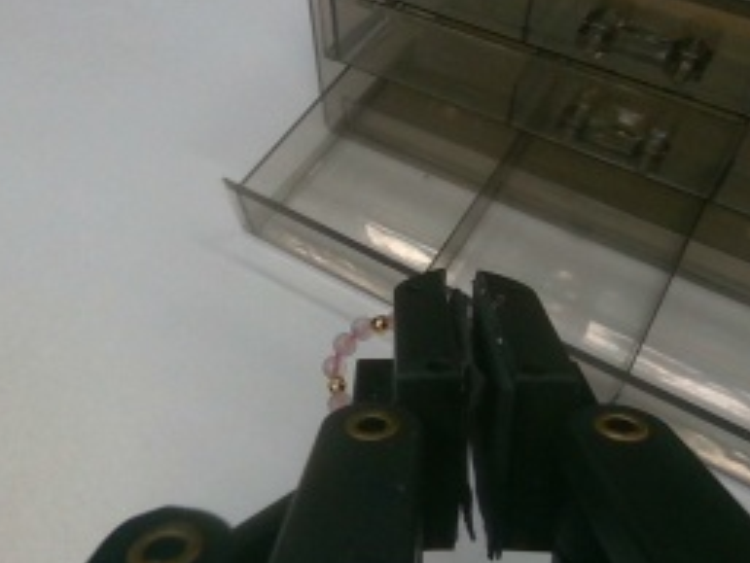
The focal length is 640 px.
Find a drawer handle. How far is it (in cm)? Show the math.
Pixel: (608, 36)
Edge pixels: (583, 25), (707, 67)
Size in pixels = √((707 - 583)² + (67 - 25)²) = 131 px
Real size ≈ 3.6 cm
Depth = focal length × real size / size in pixels = 640 × 3.6 / 131 = 17.6 cm
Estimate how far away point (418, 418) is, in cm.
8.0
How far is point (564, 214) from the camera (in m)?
0.244
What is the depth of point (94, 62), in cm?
30.9
